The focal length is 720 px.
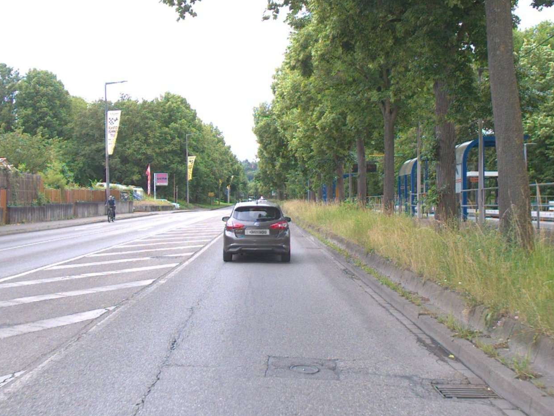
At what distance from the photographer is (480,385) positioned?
635cm

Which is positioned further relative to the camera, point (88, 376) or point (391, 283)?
point (391, 283)

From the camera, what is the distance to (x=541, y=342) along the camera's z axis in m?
6.71

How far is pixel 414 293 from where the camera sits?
1096 cm

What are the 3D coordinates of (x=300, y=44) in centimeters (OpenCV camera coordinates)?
(68, -450, 2091)

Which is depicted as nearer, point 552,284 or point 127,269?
point 552,284

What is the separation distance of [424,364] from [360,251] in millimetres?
11904

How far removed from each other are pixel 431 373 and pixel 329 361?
1.04 m

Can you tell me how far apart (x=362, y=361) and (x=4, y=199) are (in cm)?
3523

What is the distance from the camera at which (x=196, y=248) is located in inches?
919

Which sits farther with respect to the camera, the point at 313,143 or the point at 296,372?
the point at 313,143

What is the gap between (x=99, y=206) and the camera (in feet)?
199

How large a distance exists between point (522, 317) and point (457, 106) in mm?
10245

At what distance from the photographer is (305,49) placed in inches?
825

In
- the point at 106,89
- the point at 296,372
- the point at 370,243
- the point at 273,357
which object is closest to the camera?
the point at 296,372

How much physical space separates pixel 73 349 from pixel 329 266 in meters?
10.9

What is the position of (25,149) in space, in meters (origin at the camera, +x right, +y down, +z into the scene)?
(-18.76, -4.20, 53.84)

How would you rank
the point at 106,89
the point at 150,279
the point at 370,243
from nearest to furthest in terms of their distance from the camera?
the point at 150,279 < the point at 370,243 < the point at 106,89

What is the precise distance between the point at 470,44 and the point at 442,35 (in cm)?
139

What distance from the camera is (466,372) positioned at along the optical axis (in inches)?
265

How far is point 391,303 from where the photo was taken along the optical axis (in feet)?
37.2

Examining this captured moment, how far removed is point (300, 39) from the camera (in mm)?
20992

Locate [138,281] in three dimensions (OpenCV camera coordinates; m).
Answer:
(-2.58, 1.30, 13.46)
